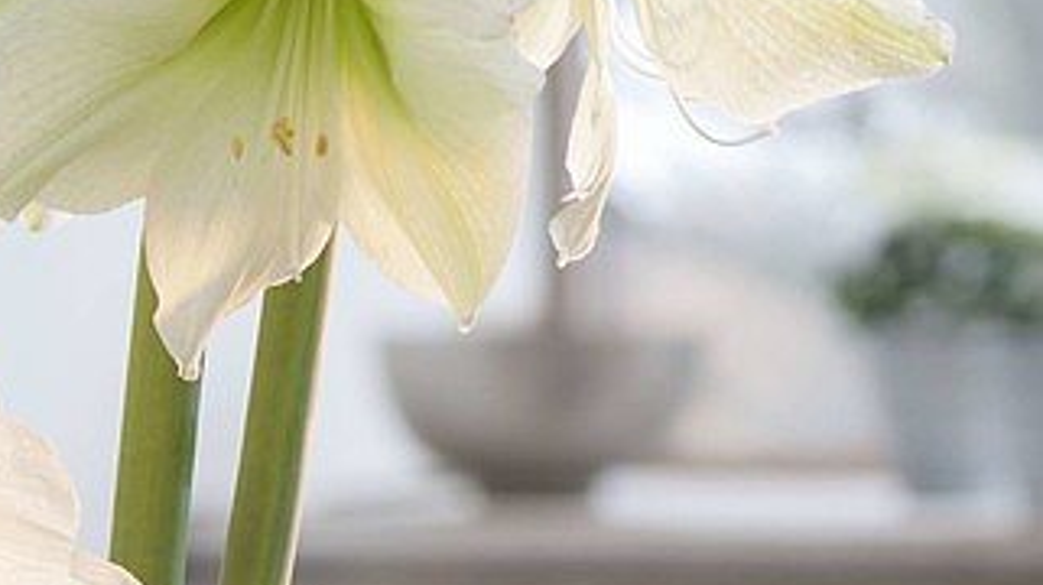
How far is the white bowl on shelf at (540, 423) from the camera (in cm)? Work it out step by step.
Opposite edges: (383, 382), (695, 382)
Actual span ~ 24.4 cm
Span in pixels = 695 - 383 = 312 px
Focal length ~ 8210 px
Distance = focal length * actual span / span in pixels = 8210 * 24.4 / 312 = 642.1 cm
